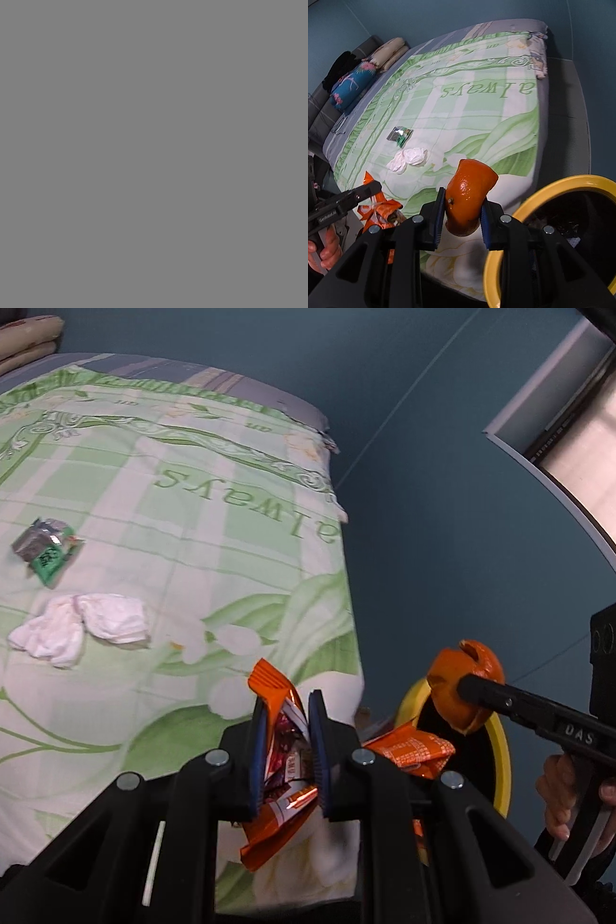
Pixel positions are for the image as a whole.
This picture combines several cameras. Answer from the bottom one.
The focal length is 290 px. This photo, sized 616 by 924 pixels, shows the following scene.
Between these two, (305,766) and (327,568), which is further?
(327,568)

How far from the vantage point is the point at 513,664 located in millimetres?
478

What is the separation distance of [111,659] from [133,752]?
0.090 meters

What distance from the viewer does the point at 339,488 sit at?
65.43 inches

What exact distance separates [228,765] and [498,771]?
472 millimetres

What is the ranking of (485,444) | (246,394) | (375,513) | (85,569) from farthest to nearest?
(375,513), (246,394), (485,444), (85,569)

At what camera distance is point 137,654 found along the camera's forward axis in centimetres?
24.4

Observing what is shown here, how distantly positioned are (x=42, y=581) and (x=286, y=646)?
299mm

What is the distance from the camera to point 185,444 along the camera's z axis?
46.0 centimetres

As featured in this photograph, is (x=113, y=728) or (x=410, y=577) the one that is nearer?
(x=113, y=728)

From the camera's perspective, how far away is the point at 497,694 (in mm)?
157

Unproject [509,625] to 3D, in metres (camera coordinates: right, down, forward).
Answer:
(0.429, 0.014, 0.513)

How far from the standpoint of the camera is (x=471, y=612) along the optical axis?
61.9cm

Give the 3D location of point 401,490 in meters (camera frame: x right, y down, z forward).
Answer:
(0.375, -0.501, 1.052)

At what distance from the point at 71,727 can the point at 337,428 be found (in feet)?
5.645

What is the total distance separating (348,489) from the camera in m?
1.547

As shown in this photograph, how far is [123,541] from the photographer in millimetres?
304

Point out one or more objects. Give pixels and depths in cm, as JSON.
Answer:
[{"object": "white crumpled tissue", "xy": [79, 628], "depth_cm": 21.4}, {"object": "orange peel", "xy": [450, 693], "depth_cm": 18.3}, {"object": "yellow-rimmed bin", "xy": [503, 762], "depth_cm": 34.3}, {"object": "bed", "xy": [174, 536], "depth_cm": 34.7}, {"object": "crumpled orange snack wrapper", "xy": [283, 787], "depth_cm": 10.1}, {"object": "small green-and-silver wrapper", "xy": [46, 547], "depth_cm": 21.8}]
